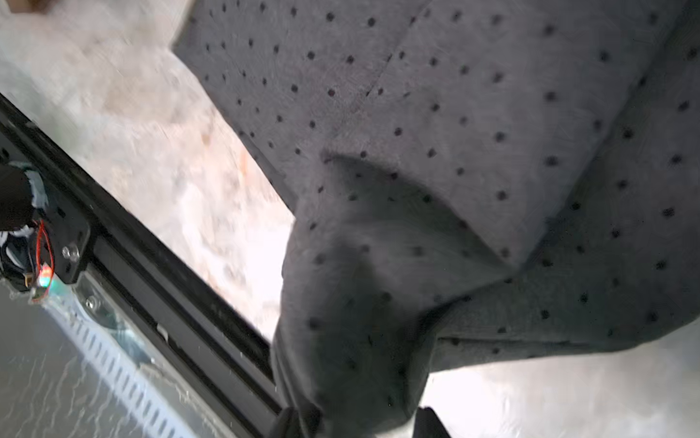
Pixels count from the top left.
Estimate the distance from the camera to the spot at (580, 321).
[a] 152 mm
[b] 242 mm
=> [a]
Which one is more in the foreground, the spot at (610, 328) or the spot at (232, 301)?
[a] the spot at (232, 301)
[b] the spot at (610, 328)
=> [b]
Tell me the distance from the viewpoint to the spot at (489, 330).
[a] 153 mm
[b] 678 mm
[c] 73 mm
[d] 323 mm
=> [a]
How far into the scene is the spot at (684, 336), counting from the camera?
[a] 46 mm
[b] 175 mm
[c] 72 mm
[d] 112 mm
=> [b]
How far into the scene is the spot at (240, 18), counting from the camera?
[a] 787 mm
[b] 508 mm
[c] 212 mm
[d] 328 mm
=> [c]
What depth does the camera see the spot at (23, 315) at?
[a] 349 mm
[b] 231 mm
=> [a]
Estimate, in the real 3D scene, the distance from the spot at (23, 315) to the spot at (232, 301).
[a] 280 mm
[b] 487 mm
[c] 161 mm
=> [a]
